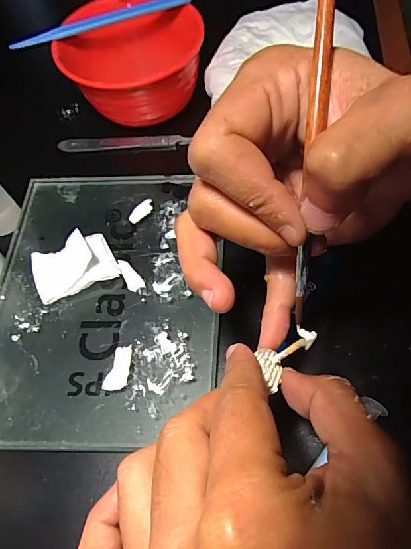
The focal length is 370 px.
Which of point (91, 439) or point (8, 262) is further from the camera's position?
point (8, 262)

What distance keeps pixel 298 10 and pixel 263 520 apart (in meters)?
0.372

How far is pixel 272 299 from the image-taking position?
178mm

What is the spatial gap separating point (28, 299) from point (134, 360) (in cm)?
8.7

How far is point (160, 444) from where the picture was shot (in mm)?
116

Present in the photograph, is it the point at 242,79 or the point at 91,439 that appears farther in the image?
the point at 91,439

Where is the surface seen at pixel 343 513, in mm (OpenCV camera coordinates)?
(37, 64, 85)

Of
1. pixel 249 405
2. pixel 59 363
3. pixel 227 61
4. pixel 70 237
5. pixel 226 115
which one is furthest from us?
pixel 227 61

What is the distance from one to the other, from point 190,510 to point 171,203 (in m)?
0.225

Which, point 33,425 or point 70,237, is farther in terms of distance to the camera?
point 70,237

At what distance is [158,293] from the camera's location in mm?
248

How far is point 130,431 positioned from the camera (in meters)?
0.204

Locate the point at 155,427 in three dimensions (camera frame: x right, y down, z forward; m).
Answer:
(-0.028, 0.089, 0.203)

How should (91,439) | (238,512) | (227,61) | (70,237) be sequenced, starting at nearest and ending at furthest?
(238,512) < (91,439) < (70,237) < (227,61)

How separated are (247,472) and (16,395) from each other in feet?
0.625

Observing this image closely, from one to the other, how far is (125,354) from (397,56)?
3.843 feet

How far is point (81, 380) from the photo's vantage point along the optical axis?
227 millimetres

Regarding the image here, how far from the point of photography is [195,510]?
0.092m

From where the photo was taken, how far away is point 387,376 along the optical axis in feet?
0.663

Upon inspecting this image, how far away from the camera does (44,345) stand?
0.793 ft

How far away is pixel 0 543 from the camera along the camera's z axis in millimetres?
211

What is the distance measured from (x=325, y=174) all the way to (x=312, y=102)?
0.037 metres

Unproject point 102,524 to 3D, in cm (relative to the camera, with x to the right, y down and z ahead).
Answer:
(-3.9, 9.6, 13.0)
